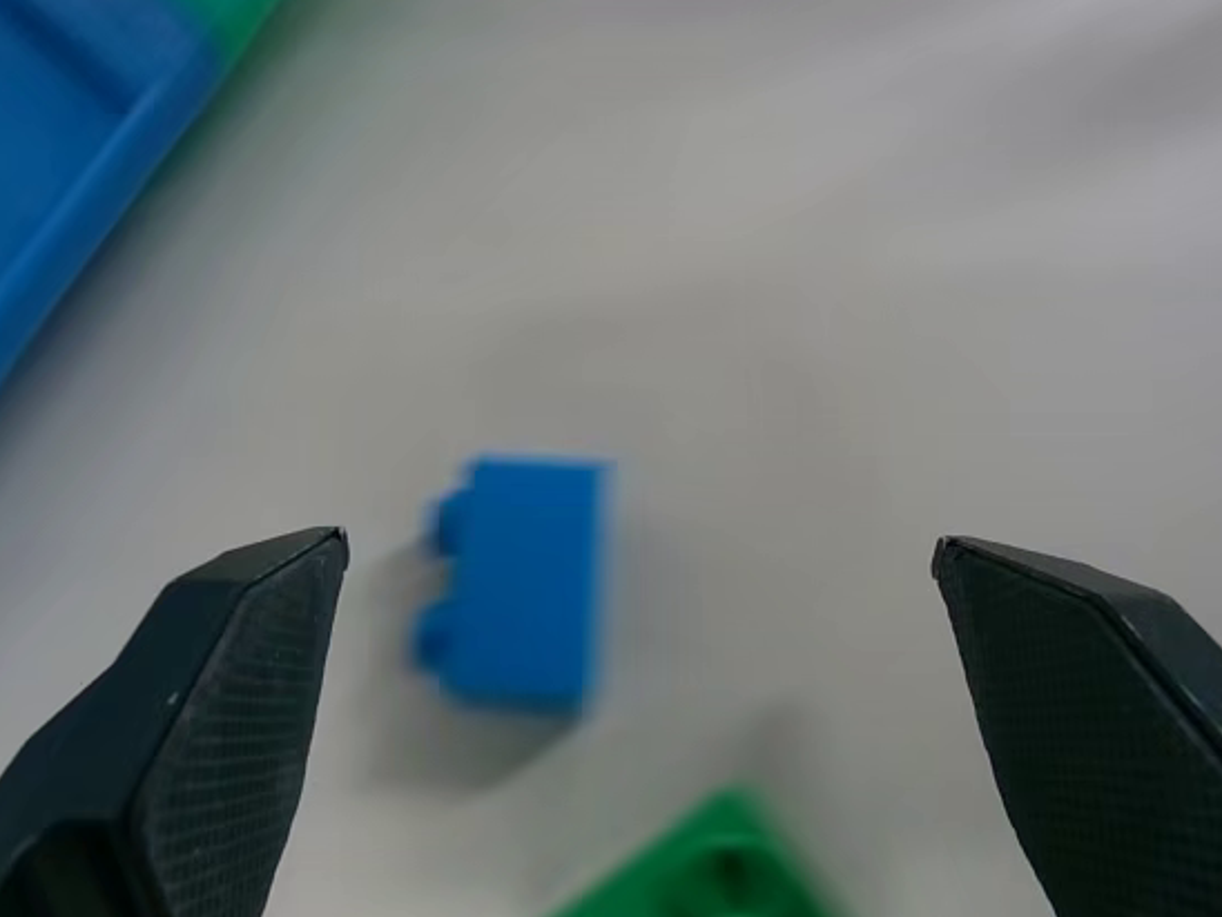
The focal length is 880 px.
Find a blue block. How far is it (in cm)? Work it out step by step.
Pixel: (509, 639)
Edge pixels: (500, 707), (519, 460)
Size in pixels = √((519 − 500)² + (707 − 460)²) = 248 px
Physical size ≈ 3.4 cm
Distance = focal length × physical size ÷ size in pixels = 880 × 3.4 ÷ 248 = 12.1 cm
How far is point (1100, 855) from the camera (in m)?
0.072
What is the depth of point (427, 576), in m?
0.119
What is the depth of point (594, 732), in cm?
11.0
